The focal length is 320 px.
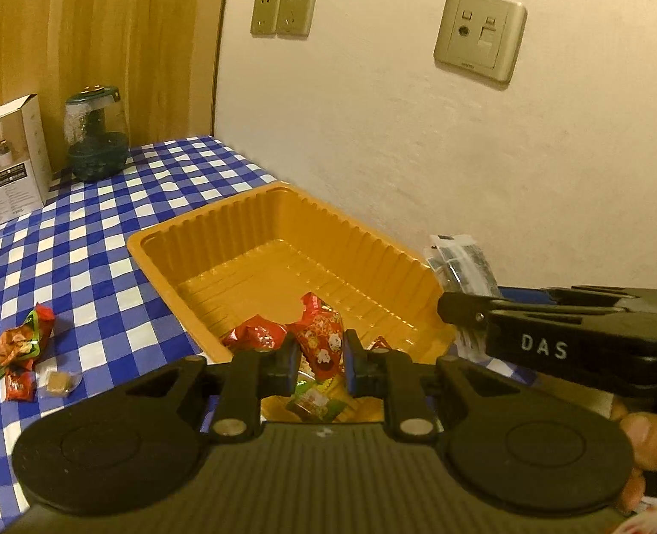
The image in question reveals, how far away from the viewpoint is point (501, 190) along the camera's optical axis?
10.58 inches

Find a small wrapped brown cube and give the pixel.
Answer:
(59, 381)

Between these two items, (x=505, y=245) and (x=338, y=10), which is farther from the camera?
(x=338, y=10)

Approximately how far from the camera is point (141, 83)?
48.5 cm

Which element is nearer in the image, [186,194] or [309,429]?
[309,429]

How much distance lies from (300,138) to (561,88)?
0.369 metres

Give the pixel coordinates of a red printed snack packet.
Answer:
(323, 334)

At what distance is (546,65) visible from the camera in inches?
7.31

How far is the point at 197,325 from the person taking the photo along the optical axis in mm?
204

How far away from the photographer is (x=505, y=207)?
27.2 cm

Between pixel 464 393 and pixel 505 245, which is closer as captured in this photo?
pixel 464 393

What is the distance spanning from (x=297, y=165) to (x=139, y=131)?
0.377 meters

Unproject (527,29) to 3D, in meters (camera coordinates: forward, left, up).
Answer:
(0.182, -0.179, 0.209)

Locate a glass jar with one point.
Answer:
(97,134)

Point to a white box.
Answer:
(16, 155)

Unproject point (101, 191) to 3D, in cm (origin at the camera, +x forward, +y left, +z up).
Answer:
(42.6, 38.0, 12.4)

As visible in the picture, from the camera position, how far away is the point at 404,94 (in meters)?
0.308

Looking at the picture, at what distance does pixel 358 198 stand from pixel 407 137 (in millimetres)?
114

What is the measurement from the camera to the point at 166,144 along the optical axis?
1.941ft

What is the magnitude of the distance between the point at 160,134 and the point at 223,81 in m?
0.180

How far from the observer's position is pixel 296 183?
503mm

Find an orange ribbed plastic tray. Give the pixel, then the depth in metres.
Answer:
(204, 221), 0.313 metres
